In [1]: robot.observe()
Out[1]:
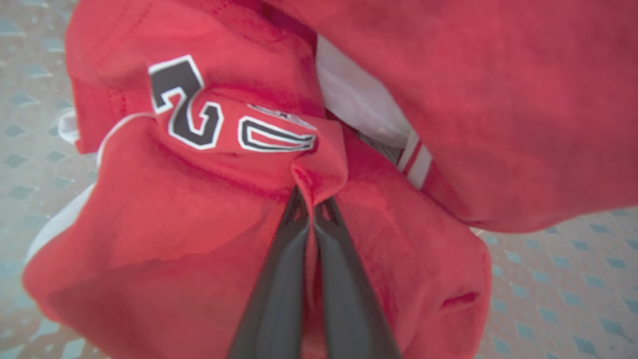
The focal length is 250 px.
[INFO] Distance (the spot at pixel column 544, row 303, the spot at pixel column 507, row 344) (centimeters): 4.6
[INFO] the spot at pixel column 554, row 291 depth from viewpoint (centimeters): 19.1
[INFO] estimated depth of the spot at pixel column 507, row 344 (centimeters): 19.0
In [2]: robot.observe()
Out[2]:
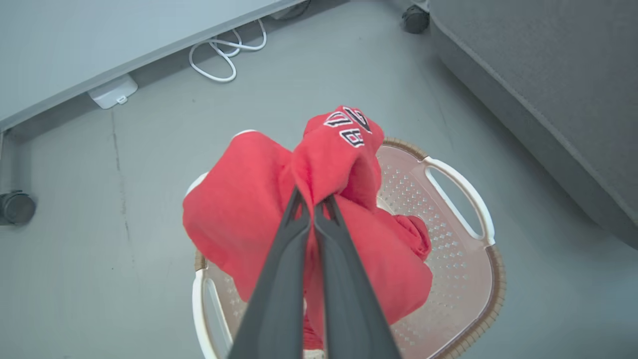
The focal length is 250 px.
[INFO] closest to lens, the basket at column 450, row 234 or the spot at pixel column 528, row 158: basket at column 450, row 234
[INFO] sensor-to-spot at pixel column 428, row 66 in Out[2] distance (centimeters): 55.3
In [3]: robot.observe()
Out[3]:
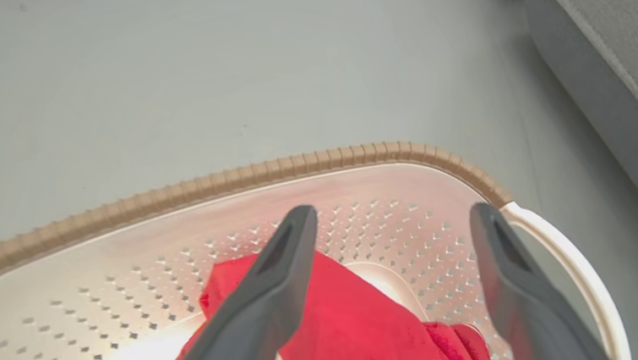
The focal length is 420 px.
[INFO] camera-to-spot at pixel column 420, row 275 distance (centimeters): 29.3
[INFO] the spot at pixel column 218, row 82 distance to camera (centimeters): 43.4
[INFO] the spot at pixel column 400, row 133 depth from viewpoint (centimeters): 42.2
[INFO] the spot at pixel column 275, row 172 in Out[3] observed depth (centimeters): 21.6
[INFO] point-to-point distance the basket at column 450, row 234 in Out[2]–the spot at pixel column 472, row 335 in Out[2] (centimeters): 10.9
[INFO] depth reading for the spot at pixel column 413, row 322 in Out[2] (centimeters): 29.0
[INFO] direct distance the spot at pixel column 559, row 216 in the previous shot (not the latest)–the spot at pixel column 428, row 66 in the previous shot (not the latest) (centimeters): 39.0
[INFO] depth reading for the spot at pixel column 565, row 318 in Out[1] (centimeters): 19.2
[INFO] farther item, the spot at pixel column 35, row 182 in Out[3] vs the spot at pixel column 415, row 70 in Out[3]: spot at pixel column 415, row 70 in Out[3]
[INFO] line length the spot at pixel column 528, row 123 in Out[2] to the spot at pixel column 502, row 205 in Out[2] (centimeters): 14.4
